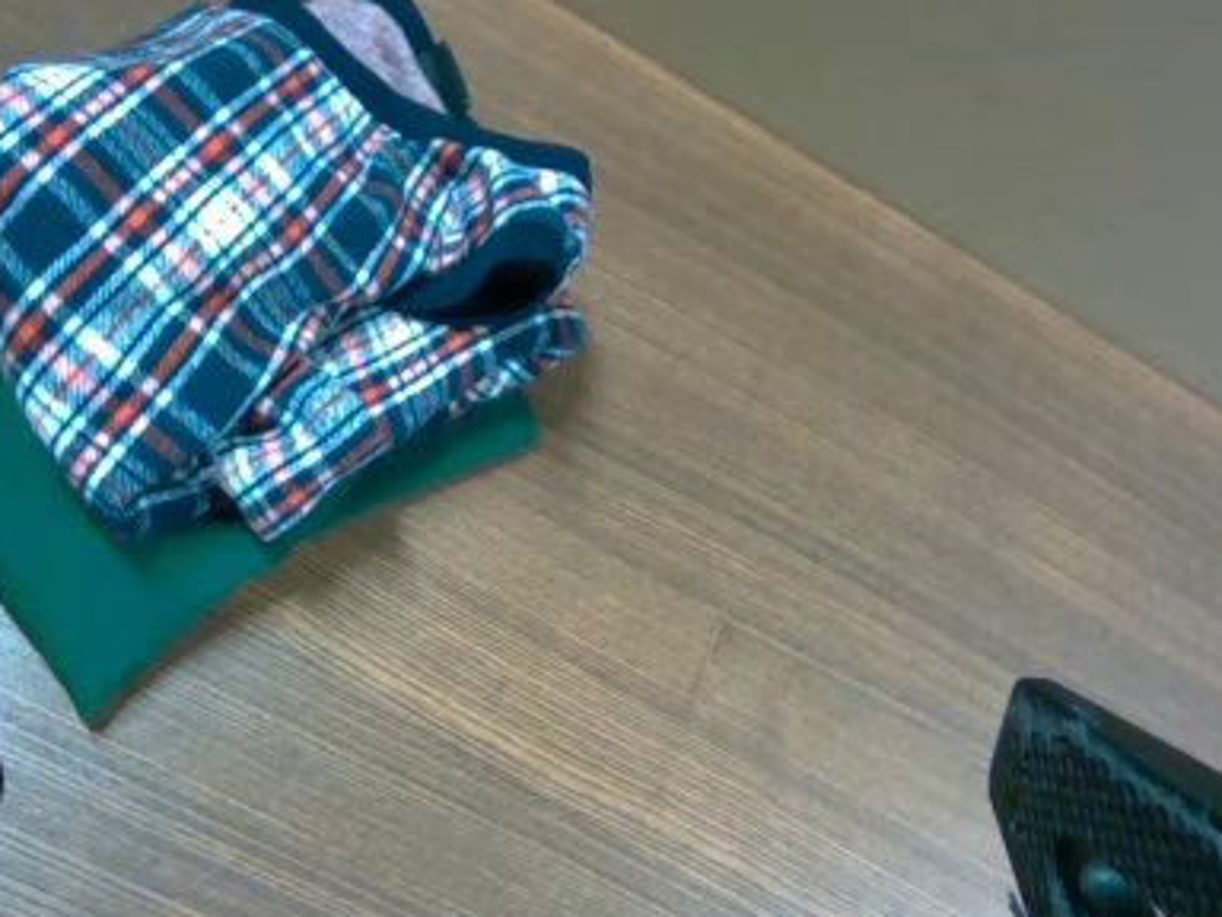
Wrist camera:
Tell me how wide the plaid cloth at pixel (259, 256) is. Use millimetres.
About 188mm
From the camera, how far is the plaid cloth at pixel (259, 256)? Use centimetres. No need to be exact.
About 35cm
